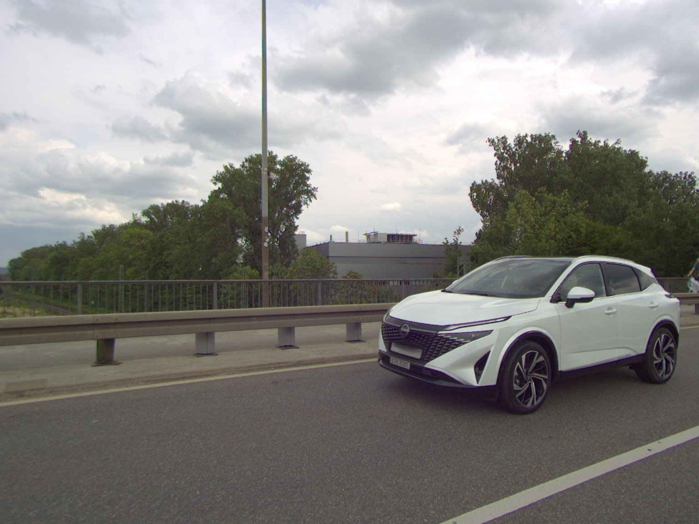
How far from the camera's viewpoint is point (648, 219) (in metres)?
49.8

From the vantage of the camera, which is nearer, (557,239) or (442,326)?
(442,326)

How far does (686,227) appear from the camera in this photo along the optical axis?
4879cm

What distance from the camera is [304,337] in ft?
25.3

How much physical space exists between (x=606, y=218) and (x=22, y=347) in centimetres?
7094

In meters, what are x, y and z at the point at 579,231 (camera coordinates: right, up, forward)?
(25.68, 3.29, 51.04)

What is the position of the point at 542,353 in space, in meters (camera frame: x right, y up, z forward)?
(2.00, -0.92, 4.70)

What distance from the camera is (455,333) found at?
501cm

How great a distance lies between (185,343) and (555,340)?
17.4 feet

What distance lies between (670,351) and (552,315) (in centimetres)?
286

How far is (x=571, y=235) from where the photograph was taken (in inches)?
2031

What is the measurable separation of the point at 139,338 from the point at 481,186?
257ft

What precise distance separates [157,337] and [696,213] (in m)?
59.0

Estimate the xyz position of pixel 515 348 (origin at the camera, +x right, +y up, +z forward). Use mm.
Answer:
(1689, -843, 4615)

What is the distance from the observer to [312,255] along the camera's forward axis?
6261 cm

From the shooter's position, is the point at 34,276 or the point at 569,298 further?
the point at 34,276

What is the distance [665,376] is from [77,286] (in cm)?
933

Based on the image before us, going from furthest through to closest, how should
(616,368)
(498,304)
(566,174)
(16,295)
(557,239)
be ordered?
(566,174) → (557,239) → (16,295) → (616,368) → (498,304)

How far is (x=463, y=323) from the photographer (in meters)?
4.92

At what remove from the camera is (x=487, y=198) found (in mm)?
79834

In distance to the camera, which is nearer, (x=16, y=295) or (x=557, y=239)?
(x=16, y=295)

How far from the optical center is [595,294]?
17.3 feet

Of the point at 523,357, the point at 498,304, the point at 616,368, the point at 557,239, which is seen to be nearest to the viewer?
the point at 523,357
